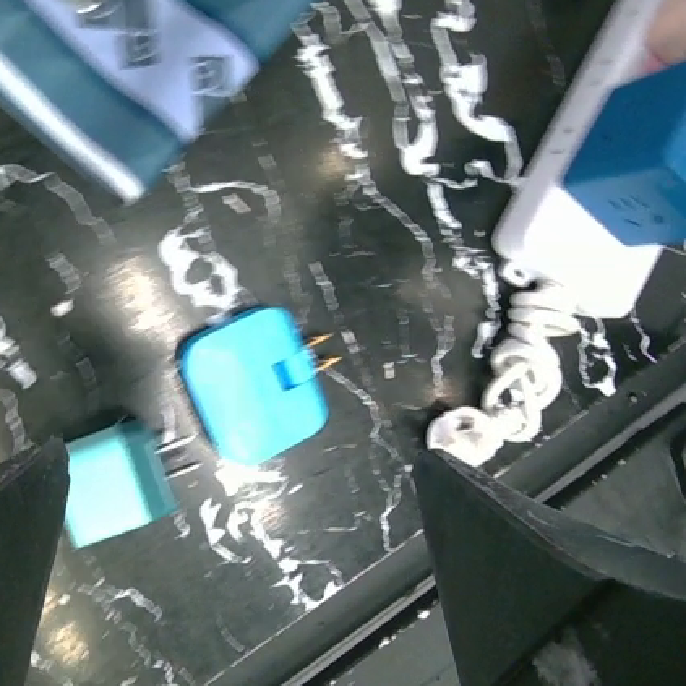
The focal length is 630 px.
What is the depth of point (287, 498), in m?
0.319
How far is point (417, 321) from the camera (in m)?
0.329
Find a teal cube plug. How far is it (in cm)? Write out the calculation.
Pixel: (114, 485)
Opposite edges: (94, 433), (126, 532)
Size in the image = √((126 − 94)² + (532 − 433)²) = 104 px
True size ≈ 4.4 cm
Depth = focal length × true size / size in the image = 630 × 4.4 / 104 = 26.7 cm
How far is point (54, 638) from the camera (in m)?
0.290
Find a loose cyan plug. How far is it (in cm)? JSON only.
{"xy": [252, 383], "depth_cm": 28.7}
